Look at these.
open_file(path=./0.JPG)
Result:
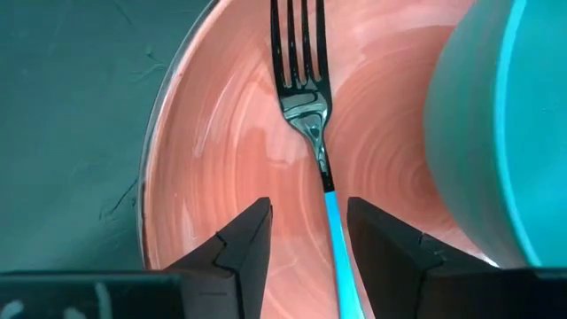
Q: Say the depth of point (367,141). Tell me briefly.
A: It's 147 millimeters away.
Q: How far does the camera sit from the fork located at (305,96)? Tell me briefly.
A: About 136 millimeters.
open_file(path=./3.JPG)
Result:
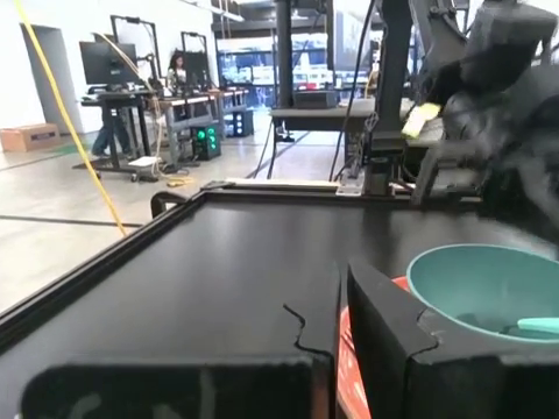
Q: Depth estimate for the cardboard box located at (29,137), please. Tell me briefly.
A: It's 5968 millimeters away.
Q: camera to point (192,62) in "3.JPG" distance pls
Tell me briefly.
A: Approximately 5216 millimeters.
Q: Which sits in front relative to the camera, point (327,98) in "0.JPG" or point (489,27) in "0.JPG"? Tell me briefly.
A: Point (489,27) in "0.JPG", by the look of it.
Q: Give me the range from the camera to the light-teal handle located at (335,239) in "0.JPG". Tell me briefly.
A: Close to 140 millimeters.
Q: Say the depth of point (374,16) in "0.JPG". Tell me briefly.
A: That's 142 millimeters.
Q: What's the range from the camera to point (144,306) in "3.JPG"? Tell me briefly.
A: 457 millimeters, roughly.
